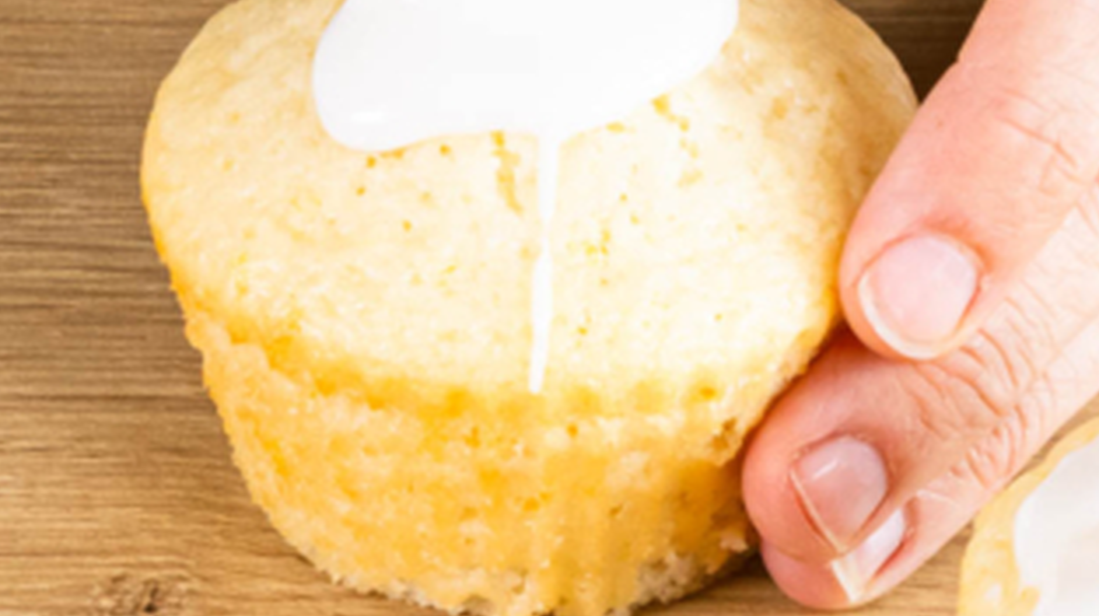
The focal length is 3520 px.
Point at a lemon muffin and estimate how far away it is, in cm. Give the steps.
Position in the image: (446, 302)
Edges: (201, 351), (845, 232)
Size in pixels = sqrt((845 - 201)^2 + (351 - 232)^2) = 655 px
Physical size: about 6.8 cm
Depth = focal length * physical size / size in pixels = 3520 * 6.8 / 655 = 36.5 cm
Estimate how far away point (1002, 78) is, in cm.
35.1
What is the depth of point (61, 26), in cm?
46.3
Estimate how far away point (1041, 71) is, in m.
0.351
